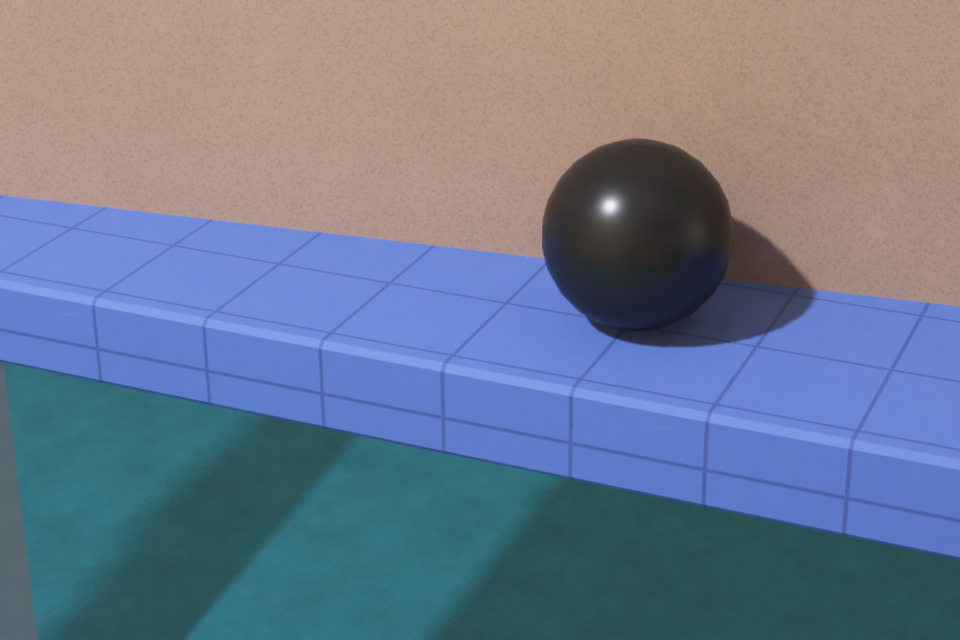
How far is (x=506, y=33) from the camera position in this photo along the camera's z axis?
60.7 centimetres

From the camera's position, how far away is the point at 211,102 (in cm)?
65.0

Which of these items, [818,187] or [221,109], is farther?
[221,109]

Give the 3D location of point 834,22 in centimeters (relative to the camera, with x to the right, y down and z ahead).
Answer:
(10.4, -8.8, 57.4)

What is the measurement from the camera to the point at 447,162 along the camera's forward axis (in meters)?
0.632

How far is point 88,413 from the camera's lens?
6.954 ft

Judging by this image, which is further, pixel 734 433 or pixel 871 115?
pixel 871 115

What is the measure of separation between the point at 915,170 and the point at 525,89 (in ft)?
0.402

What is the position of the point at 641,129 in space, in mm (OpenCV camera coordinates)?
(50, -59, 607)

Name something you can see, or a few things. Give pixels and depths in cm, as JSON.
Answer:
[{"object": "ball", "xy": [637, 234], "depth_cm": 55.0}]

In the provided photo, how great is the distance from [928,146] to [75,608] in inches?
52.39

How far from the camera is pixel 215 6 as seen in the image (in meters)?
0.635

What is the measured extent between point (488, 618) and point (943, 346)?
121.5 cm

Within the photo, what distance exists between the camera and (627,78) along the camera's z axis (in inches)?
23.67

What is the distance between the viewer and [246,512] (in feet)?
6.318

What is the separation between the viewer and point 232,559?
1847 mm

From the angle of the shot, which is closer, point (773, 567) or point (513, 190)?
point (513, 190)

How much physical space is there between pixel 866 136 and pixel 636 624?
120.2 cm
